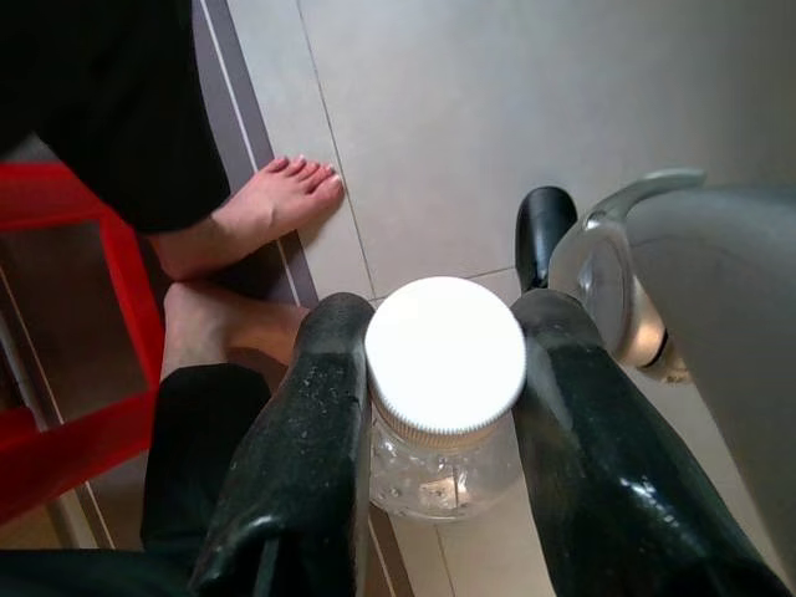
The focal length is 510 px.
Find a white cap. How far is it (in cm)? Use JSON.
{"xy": [443, 341], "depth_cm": 8.3}
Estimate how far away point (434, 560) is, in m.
0.764
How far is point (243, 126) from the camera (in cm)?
66.0
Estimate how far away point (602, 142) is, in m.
0.586
